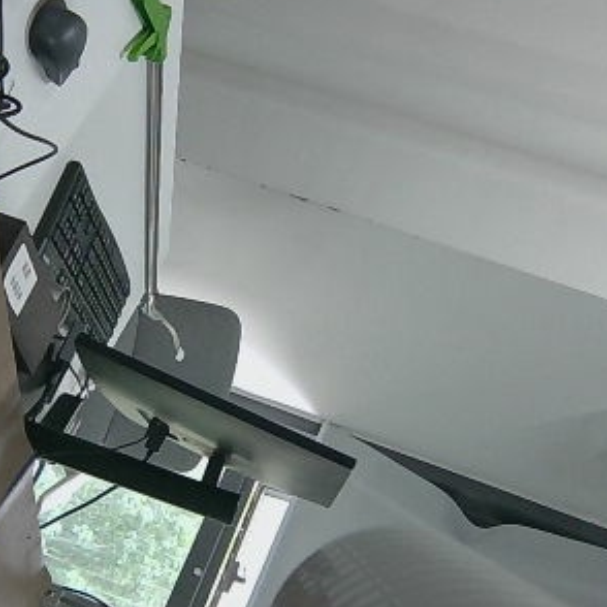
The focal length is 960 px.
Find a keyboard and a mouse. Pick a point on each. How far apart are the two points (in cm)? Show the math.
Keyboard: pixel (73, 236), depth ≈ 123.5 cm
Mouse: pixel (60, 34), depth ≈ 97.2 cm
Difference across the image ≈ 18.4 cm
Depth difference = 123.5 - 97.2 = 26.3 cm
Straight-line distance = √(difference across the image² + depth difference²) = √(18.4² + 26.3²) = 32.1 cm
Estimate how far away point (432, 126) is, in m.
2.497
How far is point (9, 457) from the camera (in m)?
1.032
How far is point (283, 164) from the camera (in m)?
2.422
